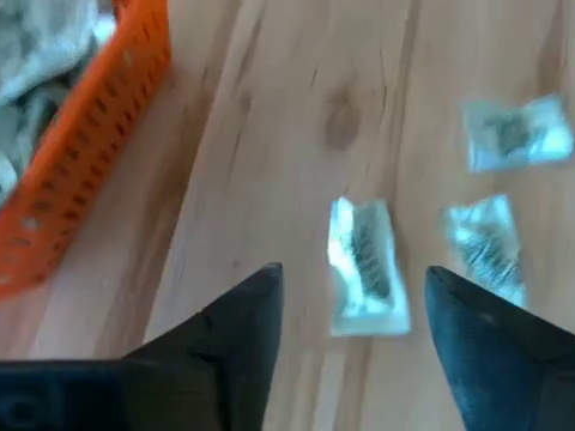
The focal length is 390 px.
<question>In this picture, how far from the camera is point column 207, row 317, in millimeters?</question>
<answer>The depth is 76 mm.</answer>
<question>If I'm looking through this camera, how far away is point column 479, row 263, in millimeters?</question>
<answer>Somewhere near 173 mm.</answer>
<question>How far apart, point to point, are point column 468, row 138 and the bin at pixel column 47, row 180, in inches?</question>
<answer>About 7.2 in, straight-line.</answer>
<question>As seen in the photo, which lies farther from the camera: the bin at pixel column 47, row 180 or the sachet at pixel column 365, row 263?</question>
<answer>The sachet lies farther out.</answer>
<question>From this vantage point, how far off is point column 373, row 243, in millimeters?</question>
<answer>175 mm.</answer>
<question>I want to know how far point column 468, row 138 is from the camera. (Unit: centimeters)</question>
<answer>The depth is 19.0 cm.</answer>
